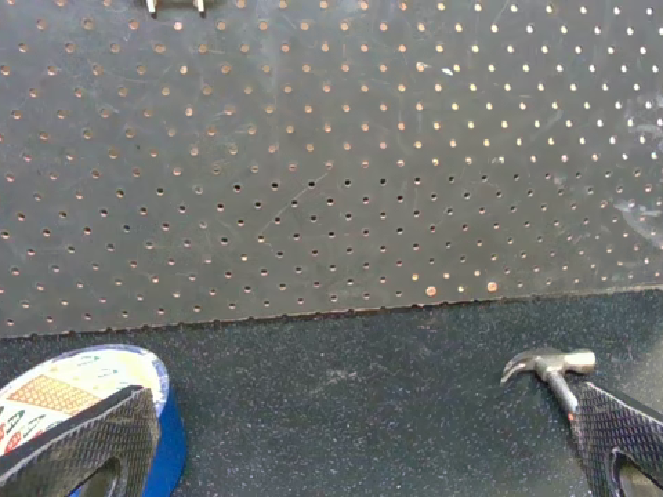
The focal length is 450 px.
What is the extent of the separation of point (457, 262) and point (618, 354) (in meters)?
0.132

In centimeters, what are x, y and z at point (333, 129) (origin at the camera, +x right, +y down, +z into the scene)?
(0.2, -8.1, 30.8)

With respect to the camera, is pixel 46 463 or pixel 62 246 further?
pixel 62 246

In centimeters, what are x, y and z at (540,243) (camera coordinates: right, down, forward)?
(16.8, -0.4, 35.1)

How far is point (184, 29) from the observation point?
283 millimetres

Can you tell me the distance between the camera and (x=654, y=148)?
33.3 centimetres

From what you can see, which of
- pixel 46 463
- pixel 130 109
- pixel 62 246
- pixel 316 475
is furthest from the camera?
pixel 62 246

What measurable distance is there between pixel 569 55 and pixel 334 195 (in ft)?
0.630

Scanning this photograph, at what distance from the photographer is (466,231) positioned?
1.120 feet

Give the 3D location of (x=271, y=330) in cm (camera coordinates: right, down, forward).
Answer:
(-4.4, 6.2, 34.4)

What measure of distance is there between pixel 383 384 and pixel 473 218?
0.141 m

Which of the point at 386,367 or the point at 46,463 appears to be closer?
the point at 46,463

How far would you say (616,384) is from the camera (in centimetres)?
28.6

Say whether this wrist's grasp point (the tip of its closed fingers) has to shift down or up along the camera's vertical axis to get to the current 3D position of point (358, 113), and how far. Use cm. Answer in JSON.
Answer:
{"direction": "up", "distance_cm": 12.2}

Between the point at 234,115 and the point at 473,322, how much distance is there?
23.1cm

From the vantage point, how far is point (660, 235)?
359 mm

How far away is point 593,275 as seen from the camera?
1.200 feet

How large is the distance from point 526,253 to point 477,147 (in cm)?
9.9

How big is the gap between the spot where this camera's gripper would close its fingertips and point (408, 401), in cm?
19.9

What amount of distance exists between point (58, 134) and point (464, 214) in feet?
0.916

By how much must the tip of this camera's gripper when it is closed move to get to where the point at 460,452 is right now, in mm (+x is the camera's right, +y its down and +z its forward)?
(65, 84, 151)

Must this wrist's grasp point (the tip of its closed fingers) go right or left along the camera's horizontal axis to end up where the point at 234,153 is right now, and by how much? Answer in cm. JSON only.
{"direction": "left", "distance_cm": 7.3}

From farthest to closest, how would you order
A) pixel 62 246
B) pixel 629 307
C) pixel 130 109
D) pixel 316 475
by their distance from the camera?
pixel 629 307 → pixel 62 246 → pixel 130 109 → pixel 316 475

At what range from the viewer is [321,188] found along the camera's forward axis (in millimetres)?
322

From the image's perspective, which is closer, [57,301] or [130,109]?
[130,109]

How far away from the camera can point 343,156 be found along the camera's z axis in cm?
31.5

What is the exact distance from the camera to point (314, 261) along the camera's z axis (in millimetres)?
340
